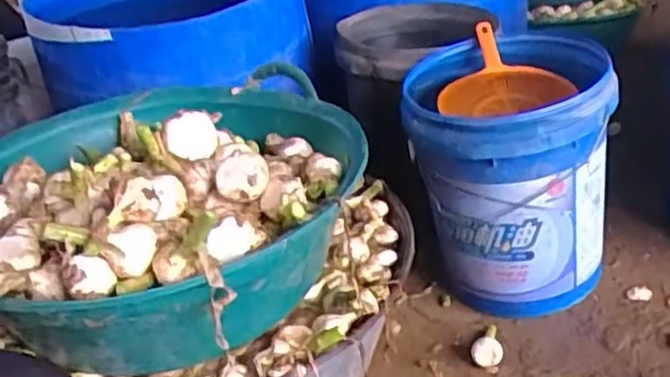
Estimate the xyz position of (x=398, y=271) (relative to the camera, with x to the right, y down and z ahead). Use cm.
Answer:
(8.9, 11.7, 98.4)

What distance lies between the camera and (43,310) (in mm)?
695

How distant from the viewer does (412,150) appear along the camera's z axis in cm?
114.0

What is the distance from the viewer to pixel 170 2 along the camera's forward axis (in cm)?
207.9

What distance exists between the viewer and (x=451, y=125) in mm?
1009

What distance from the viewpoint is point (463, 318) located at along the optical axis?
3.955ft

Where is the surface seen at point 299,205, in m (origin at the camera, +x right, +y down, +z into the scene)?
(-0.037, 0.019, 0.757)

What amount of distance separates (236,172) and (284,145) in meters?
0.264

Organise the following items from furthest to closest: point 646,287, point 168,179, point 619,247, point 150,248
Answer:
point 619,247 > point 646,287 > point 168,179 > point 150,248

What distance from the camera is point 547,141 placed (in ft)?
3.167

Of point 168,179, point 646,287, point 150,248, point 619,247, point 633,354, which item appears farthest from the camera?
point 619,247

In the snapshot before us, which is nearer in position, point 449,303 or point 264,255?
point 264,255

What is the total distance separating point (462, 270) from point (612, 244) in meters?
0.340

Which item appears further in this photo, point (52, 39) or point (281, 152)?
point (52, 39)

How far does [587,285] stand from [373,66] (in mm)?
549

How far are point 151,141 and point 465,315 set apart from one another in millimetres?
612

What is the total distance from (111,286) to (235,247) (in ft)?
0.405

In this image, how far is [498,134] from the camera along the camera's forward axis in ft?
3.172

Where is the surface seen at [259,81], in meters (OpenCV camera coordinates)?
(-0.120, -0.172, 1.160)

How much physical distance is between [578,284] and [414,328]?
29.0cm

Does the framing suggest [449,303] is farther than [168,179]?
Yes

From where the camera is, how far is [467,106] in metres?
1.080

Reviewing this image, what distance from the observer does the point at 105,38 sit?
1259mm
